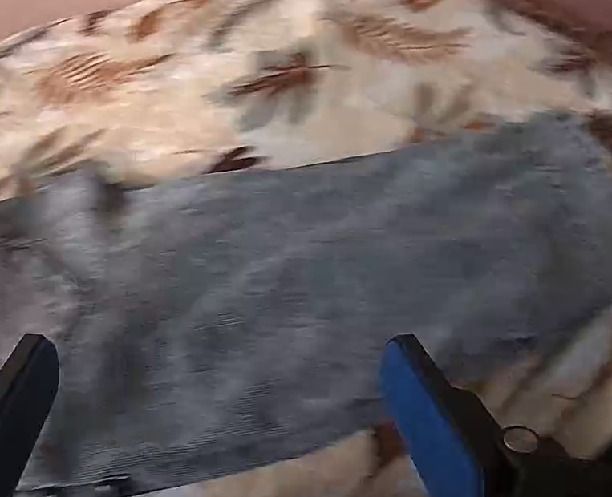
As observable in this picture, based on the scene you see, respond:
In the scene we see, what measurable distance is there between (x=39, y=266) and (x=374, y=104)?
0.316 metres

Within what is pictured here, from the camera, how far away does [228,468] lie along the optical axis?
9.06 inches

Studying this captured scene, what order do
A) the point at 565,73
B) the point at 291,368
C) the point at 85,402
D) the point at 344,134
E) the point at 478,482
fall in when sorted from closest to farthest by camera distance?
1. the point at 478,482
2. the point at 85,402
3. the point at 291,368
4. the point at 344,134
5. the point at 565,73

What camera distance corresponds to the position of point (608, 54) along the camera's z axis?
50.9cm

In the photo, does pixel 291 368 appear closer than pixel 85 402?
No

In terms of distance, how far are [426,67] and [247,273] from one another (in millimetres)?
327

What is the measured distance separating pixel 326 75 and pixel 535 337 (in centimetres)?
32.3

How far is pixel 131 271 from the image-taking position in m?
0.281

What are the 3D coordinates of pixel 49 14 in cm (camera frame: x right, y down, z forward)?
(-39.2, -36.8, 63.1)

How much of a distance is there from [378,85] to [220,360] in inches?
12.54

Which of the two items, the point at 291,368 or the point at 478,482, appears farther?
the point at 291,368

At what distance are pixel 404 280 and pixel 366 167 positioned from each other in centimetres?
9.8

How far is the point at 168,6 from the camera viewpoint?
2.075 feet

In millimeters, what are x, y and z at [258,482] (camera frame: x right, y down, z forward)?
(-21, 127, 243)

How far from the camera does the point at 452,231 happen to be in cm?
31.2

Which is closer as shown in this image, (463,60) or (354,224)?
(354,224)

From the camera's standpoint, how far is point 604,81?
451mm

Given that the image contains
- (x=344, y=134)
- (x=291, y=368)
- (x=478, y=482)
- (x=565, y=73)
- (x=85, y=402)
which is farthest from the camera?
(x=565, y=73)

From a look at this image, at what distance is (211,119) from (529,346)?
324 mm

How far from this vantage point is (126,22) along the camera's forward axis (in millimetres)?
604

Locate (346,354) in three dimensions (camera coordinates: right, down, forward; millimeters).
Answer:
(23, 58, 266)

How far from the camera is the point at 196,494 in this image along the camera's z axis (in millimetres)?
235

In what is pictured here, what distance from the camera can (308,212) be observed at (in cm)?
32.0
